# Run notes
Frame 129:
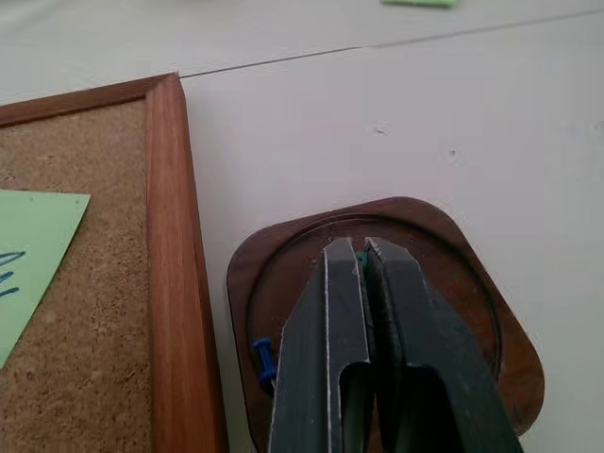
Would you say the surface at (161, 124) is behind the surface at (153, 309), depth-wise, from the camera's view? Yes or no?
yes
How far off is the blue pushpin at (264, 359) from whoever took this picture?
Depth: 11.4 cm.
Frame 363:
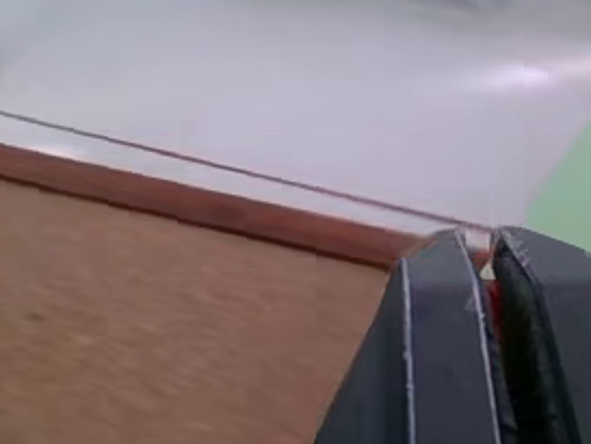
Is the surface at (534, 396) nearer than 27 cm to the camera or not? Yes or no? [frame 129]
yes
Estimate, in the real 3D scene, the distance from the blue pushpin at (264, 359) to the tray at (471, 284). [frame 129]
Looks like 7.6 cm.
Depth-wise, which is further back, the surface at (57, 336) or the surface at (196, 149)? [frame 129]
The surface at (196, 149) is further away.
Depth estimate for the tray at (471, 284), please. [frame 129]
Around 13.0 cm.
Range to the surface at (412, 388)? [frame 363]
About 6.5 cm.
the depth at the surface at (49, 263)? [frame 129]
It's roughly 14.1 cm from the lens.
